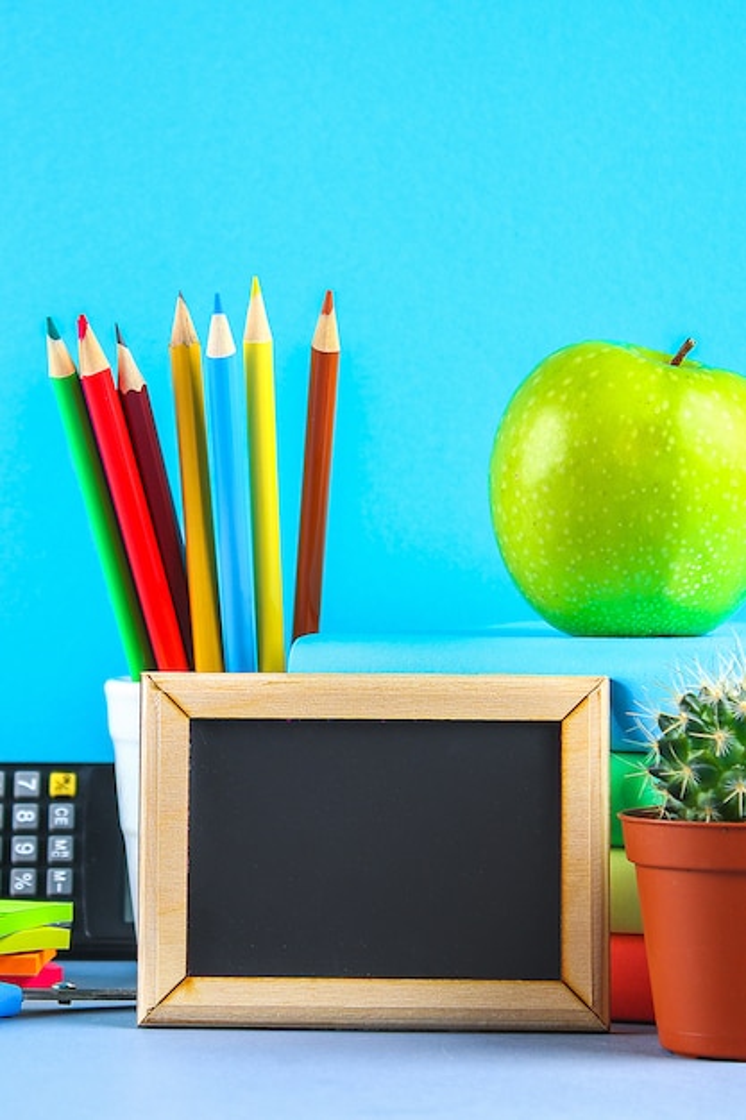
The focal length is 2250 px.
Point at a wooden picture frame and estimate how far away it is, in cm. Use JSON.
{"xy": [385, 716], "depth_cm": 54.0}
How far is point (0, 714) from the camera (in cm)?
67.4
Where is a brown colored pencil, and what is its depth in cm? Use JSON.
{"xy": [315, 471], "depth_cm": 62.7}
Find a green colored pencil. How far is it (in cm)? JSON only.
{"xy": [97, 501], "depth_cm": 59.7}
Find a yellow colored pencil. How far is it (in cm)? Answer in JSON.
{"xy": [265, 483], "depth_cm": 59.9}
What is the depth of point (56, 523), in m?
0.679
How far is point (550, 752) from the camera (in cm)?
54.0
